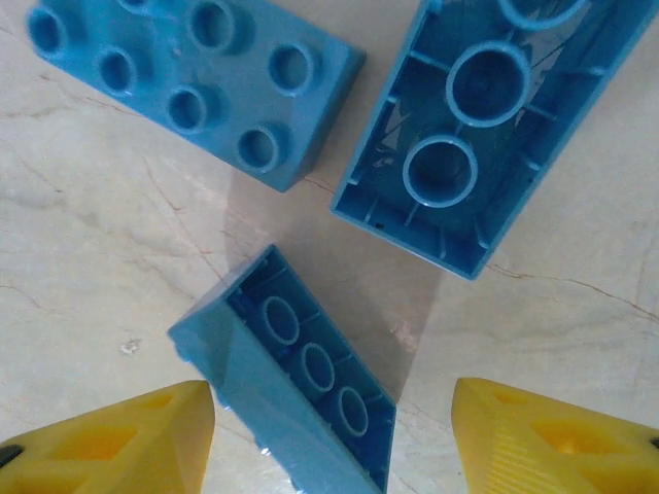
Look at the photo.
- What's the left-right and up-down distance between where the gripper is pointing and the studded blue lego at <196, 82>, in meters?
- I'd say 0.027 m left and 0.067 m up.
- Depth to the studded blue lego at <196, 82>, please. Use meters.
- That's 0.079 m.
